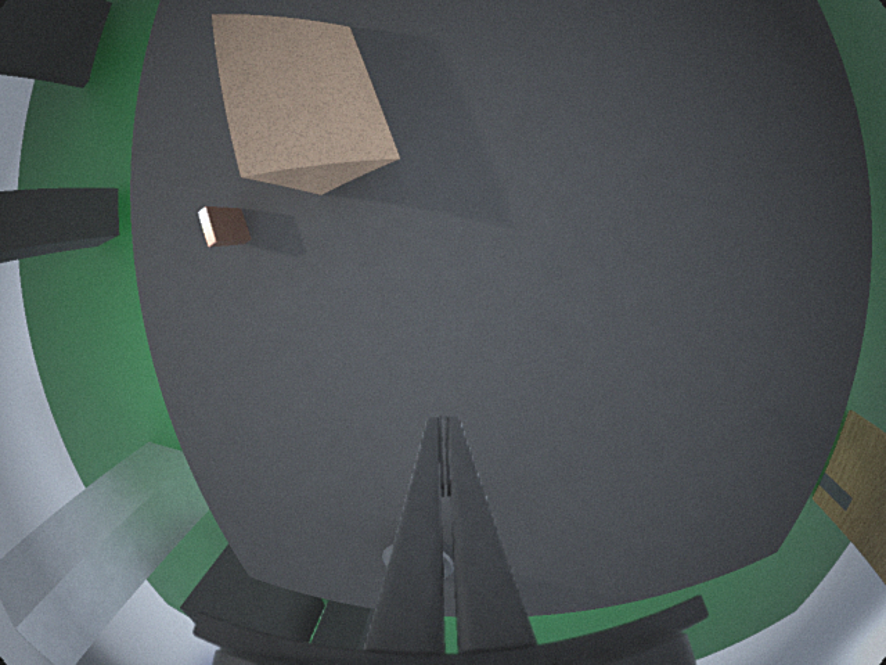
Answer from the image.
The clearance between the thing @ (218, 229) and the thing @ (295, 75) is 86 millimetres.
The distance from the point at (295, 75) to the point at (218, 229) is 144 millimetres.
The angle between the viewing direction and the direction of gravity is 16 deg.
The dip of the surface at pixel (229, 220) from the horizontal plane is 90 deg.
